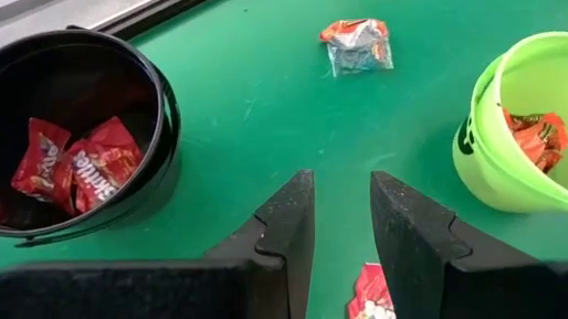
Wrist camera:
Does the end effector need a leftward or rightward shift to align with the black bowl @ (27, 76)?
left
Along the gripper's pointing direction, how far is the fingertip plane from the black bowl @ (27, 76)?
about 0.171 metres
